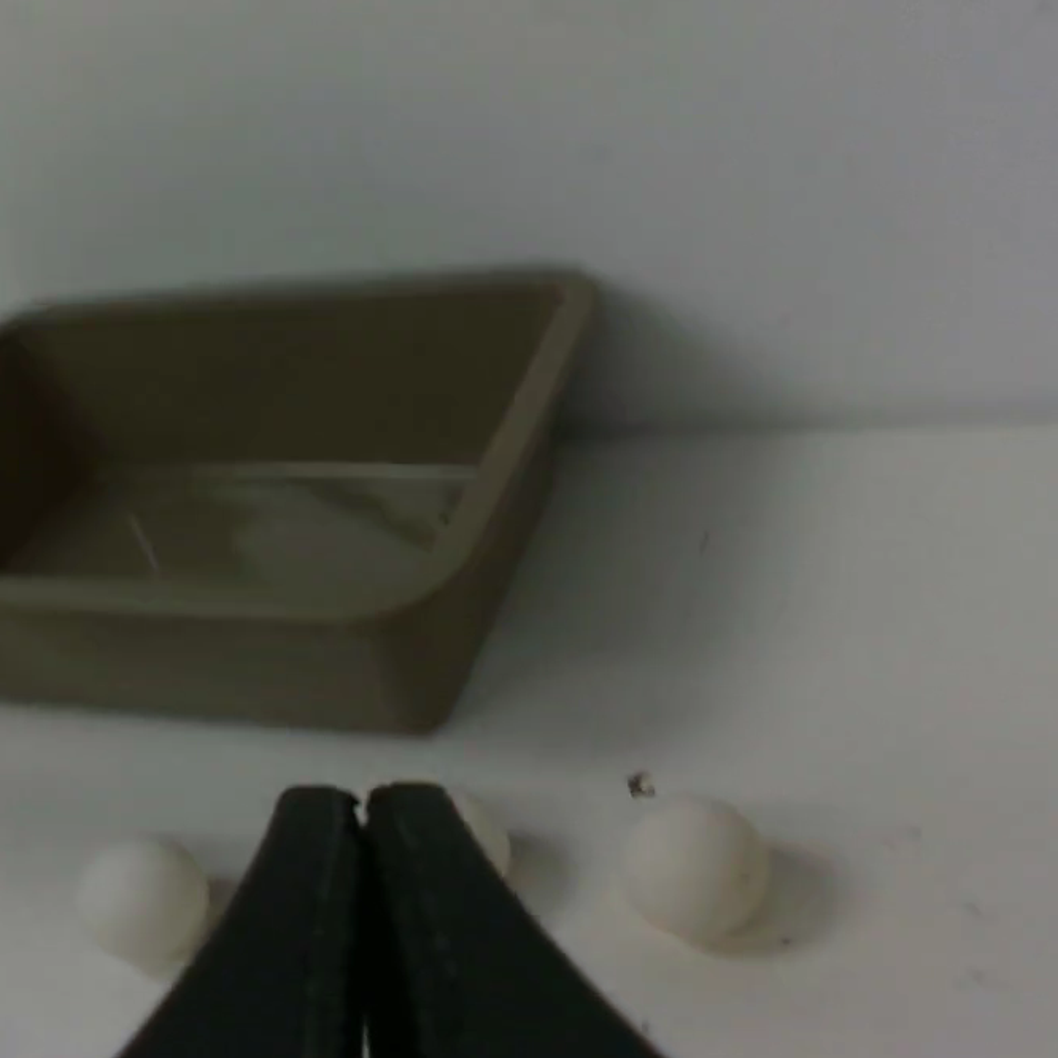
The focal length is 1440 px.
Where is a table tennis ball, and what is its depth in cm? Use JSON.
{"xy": [699, 863], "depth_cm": 39.1}
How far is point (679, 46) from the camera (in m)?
0.511
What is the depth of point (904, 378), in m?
0.565
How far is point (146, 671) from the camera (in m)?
0.505
